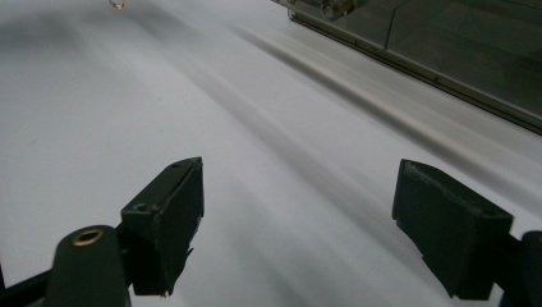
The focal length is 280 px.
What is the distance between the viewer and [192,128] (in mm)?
191

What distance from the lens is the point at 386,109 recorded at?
18.9cm

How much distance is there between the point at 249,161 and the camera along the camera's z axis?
0.169 m

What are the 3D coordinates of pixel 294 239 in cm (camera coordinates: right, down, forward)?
(1.2, 4.3, 13.7)

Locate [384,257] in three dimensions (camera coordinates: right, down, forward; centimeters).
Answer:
(5.2, 4.8, 12.8)

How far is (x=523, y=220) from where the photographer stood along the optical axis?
0.424 feet

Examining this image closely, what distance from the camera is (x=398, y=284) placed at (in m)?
0.121

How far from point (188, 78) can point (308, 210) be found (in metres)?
0.150

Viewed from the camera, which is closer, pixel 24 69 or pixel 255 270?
pixel 255 270

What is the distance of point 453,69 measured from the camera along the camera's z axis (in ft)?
0.604

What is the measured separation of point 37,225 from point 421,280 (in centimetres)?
19.7

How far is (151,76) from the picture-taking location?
0.234 m

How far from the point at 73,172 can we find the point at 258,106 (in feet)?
0.417

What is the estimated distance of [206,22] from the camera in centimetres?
29.0

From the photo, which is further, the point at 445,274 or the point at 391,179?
the point at 391,179

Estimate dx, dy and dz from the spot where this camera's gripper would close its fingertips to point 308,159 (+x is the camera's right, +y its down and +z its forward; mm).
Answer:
(14, -3, 55)

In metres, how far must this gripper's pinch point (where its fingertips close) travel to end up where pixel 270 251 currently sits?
0.047

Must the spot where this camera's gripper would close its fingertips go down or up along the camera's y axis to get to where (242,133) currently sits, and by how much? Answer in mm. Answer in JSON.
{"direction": "up", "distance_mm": 20}

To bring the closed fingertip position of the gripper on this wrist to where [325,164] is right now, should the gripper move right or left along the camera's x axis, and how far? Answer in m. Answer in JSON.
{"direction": "right", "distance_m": 0.023}

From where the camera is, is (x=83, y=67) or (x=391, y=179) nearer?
(x=391, y=179)

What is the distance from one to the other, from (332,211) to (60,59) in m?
0.288

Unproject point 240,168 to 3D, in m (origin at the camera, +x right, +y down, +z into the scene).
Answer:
(-0.018, 0.009, 0.166)

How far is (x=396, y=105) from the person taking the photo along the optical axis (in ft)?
0.626

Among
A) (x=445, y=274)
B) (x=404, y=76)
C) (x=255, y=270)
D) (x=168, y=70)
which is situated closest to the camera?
(x=445, y=274)

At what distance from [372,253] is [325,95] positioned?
11.6cm

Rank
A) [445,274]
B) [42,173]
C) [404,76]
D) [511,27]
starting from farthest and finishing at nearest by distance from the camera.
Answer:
[404,76] > [42,173] > [511,27] > [445,274]

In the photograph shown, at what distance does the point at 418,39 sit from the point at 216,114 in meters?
0.150
